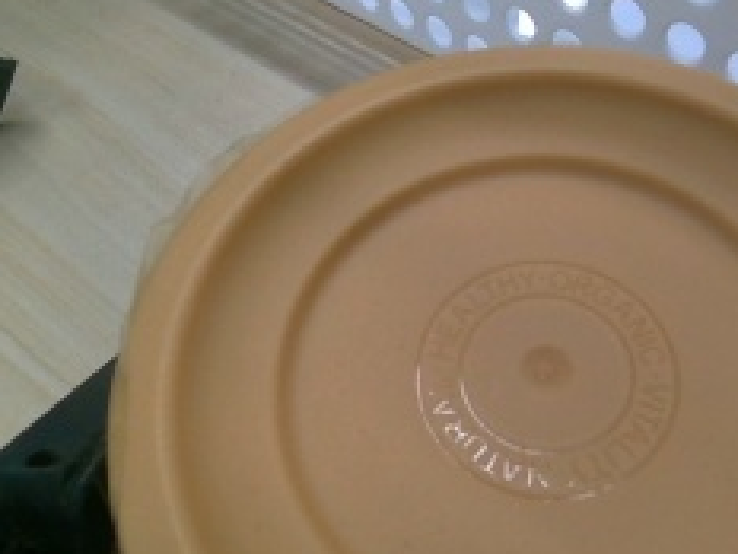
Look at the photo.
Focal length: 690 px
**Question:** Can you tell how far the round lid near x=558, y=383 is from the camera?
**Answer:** 6.9 cm

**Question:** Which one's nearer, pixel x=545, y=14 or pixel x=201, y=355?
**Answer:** pixel x=201, y=355

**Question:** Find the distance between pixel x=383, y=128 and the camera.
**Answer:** 8.1 cm

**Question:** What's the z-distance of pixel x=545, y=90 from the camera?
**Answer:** 8.0 cm

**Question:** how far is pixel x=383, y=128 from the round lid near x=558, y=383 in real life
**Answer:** 3.5 cm

